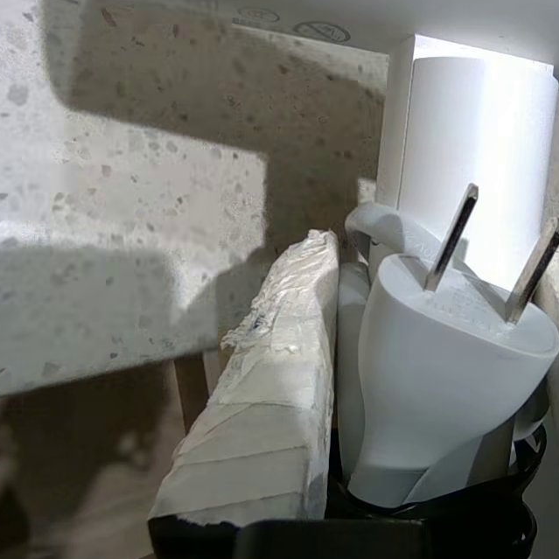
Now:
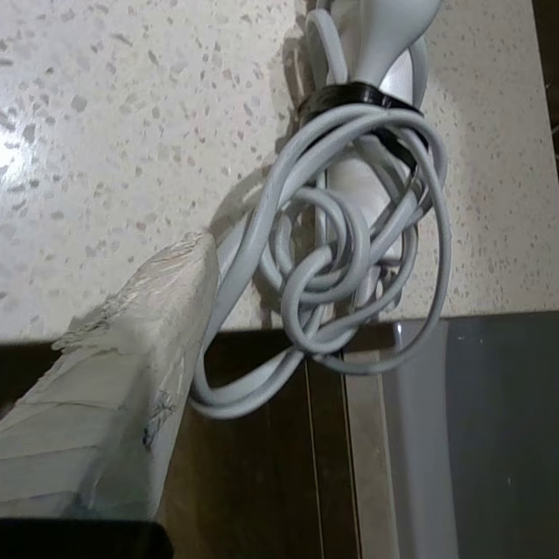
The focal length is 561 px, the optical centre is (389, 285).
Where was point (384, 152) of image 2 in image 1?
moved
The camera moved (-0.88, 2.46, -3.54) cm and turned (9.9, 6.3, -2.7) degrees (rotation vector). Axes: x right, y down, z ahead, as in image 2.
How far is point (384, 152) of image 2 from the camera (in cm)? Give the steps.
In image 1: it moved, so can't triangulate
Depth ≈ 20.3 cm
